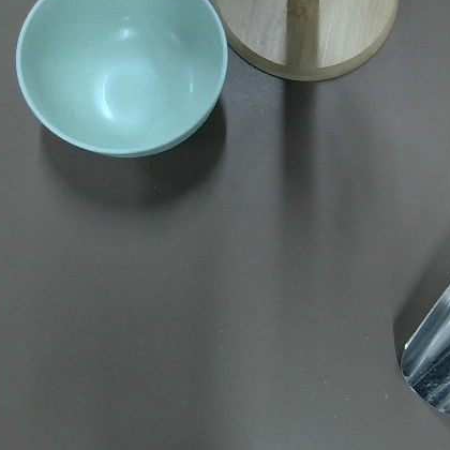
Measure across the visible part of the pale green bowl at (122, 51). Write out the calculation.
Physical span ≈ 13.2 cm
Opposite edges: (16, 64), (226, 64)
Apparent span = 226 − 16 = 210 px
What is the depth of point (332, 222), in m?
0.370
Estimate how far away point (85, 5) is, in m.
0.341
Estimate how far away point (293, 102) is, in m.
0.382
